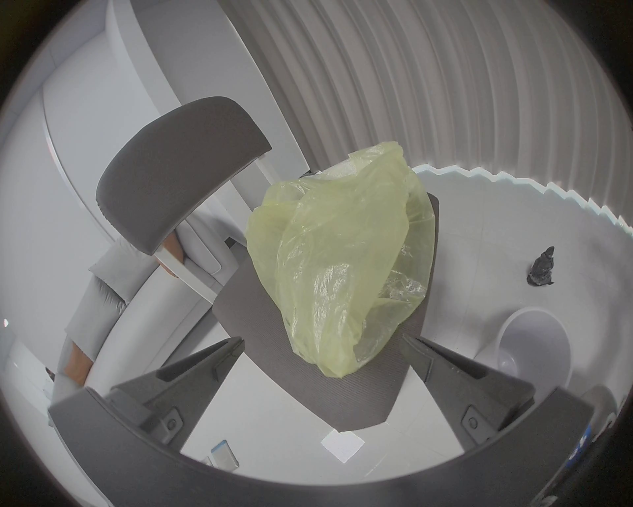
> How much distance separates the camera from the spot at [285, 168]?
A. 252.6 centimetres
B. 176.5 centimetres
B
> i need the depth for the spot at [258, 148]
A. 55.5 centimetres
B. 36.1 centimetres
B
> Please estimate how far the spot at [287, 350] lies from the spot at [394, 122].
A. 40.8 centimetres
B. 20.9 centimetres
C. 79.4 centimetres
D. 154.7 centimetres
D
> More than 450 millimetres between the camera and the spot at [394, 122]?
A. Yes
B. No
A
